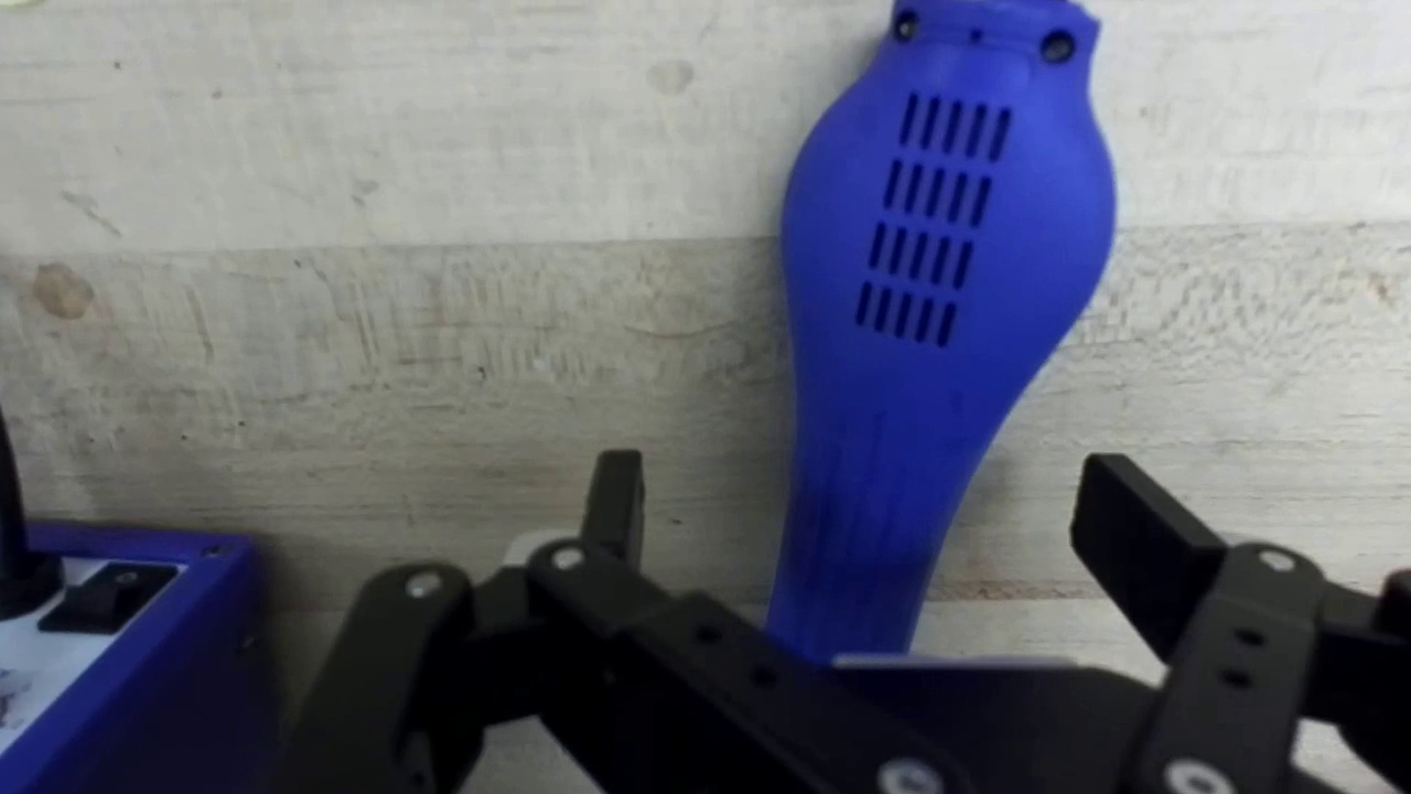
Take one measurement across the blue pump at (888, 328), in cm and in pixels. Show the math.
True span ≈ 4.6 cm
Edge pixels: (790, 325), (1062, 335)
Apparent span = √((1062 - 790)² + (335 - 325)²) = 272 px
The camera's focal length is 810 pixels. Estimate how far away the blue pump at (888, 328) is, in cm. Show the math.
Depth = focal length · true span / apparent span = 810 · 4.6 / 272 = 13.7 cm
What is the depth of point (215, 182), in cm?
16.4
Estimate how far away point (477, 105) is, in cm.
15.8
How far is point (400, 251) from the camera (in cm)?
16.9
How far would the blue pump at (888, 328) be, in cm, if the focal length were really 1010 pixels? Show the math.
Depth = focal length · true span / apparent span = 1010 · 4.6 / 272 = 17.1 cm
